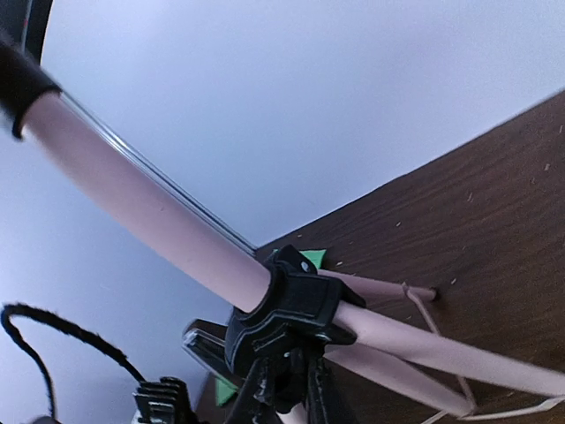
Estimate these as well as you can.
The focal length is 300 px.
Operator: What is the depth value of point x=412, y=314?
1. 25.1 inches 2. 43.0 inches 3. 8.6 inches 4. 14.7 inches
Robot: 4
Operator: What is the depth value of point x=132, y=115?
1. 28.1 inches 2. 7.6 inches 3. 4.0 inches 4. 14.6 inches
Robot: 1
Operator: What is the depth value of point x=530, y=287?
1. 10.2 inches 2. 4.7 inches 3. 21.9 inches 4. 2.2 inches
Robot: 1
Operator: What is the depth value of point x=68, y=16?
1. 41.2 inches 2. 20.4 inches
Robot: 2
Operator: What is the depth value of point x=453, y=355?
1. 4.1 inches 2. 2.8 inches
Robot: 1
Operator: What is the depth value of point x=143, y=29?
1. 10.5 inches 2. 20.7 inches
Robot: 2
